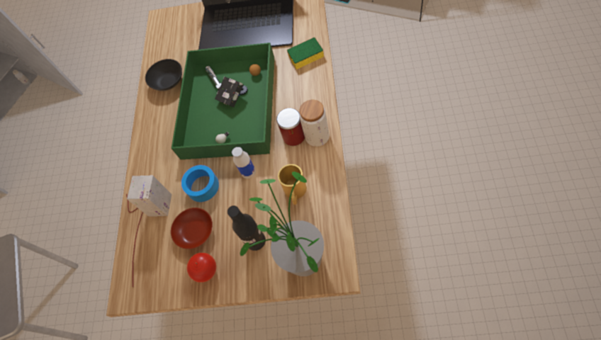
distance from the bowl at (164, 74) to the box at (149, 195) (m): 0.57
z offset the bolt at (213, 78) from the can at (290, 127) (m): 0.24
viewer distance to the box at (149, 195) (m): 1.24
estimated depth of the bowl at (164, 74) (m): 1.61
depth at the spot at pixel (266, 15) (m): 1.66
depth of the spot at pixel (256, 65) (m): 1.52
